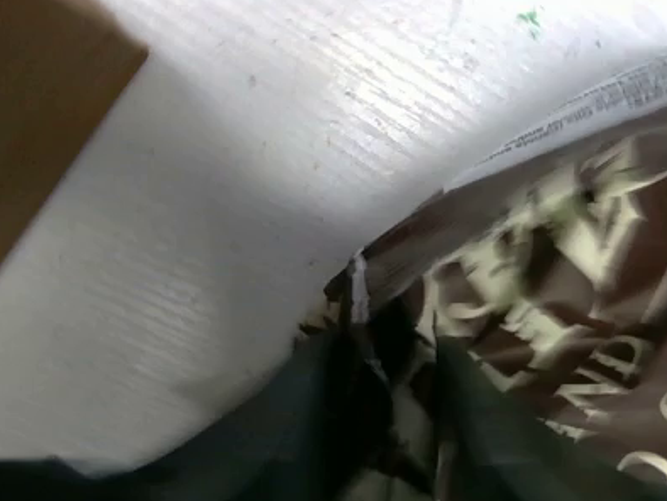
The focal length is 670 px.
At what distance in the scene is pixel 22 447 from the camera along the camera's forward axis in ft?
0.54

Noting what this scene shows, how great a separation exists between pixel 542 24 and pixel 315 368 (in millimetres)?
99

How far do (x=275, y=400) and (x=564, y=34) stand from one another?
0.369 feet

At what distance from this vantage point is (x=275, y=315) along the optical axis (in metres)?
0.16

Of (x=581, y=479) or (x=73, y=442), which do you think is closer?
(x=581, y=479)

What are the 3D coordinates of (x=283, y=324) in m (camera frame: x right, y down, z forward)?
(-0.012, 0.018, 0.164)

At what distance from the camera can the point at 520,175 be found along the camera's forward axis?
14.9 cm

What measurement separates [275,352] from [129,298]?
0.120 ft

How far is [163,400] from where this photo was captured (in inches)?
6.51

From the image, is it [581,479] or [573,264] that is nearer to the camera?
[581,479]

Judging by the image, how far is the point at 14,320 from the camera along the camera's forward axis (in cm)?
15.9

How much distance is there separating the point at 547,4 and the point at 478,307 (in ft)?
0.24

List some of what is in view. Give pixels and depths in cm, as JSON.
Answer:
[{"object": "dark brown chip bag", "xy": [649, 313], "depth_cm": 15.1}]

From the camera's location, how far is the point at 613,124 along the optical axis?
0.15m

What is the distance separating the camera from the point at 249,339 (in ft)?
0.54

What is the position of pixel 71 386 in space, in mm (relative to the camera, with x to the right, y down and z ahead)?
(-62, 33, 163)

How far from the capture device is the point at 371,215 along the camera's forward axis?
0.528 ft
